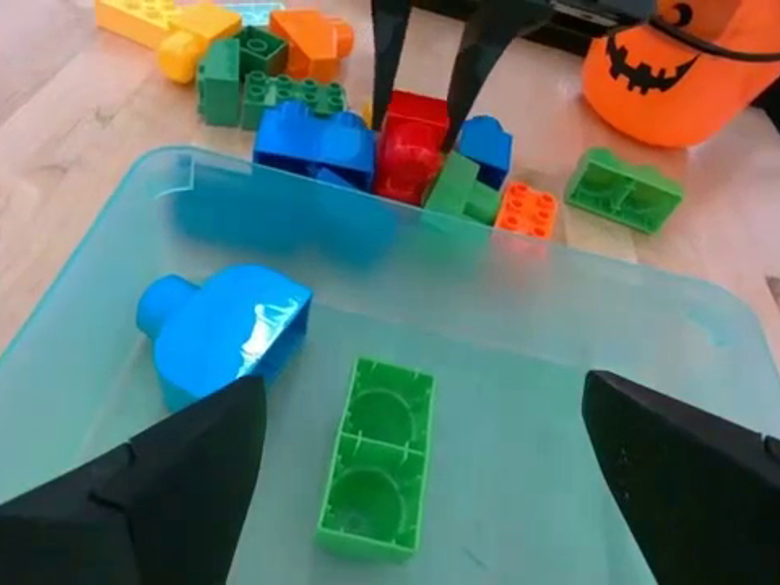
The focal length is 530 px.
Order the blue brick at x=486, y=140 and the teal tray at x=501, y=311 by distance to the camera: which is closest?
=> the teal tray
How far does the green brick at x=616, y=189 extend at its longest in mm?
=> roughly 65 mm
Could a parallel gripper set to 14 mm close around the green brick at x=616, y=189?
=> no
